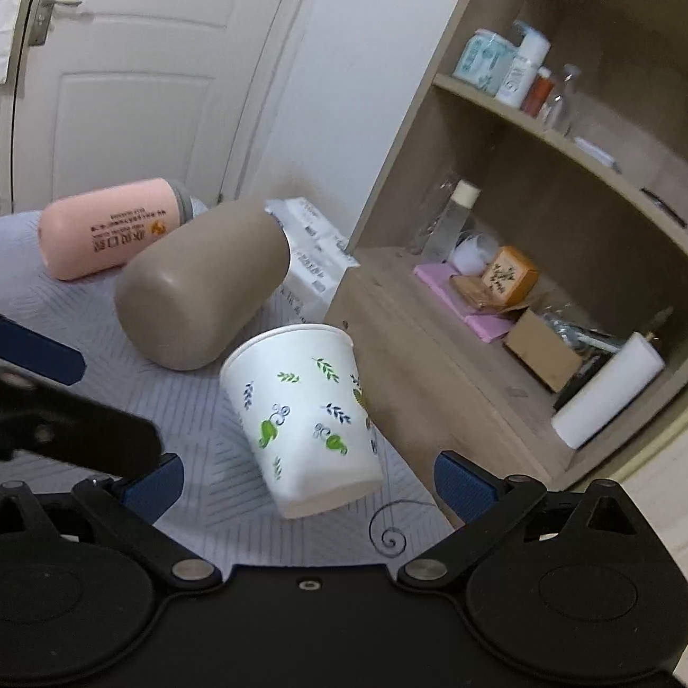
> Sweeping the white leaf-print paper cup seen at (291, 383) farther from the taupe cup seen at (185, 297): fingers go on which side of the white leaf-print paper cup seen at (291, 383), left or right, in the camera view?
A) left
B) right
A
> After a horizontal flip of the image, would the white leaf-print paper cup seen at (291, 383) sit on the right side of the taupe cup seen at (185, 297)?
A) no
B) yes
A
